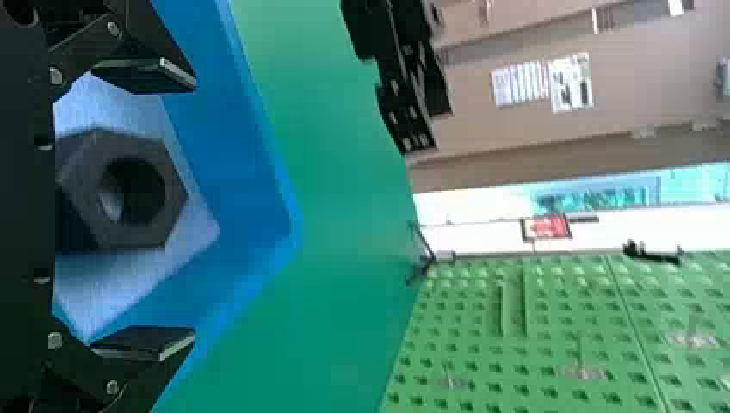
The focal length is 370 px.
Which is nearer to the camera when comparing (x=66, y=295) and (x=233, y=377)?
(x=66, y=295)

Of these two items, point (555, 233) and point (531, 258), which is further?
point (555, 233)

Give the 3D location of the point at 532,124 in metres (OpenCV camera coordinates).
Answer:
(1.012, -0.519, 2.258)

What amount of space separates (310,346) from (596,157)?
2275mm

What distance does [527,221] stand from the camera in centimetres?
152.5

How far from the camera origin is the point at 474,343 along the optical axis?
0.846 m

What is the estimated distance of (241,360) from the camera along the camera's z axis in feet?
1.413

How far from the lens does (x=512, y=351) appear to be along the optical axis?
0.796 metres

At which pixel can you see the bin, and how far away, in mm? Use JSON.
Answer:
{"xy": [259, 184], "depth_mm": 358}

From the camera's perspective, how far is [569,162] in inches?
89.77

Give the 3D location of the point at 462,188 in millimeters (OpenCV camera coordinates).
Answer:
(654, -146, 2551)

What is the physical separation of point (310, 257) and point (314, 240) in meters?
0.031

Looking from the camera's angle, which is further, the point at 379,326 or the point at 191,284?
the point at 379,326

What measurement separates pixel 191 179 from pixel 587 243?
4.302 feet

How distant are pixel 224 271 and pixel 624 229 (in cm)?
139.8

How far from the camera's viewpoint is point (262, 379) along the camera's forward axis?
1.507ft

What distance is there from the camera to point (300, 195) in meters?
0.575

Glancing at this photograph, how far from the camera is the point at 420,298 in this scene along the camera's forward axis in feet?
3.424

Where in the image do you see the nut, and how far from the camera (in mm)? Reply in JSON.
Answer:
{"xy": [124, 188], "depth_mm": 306}
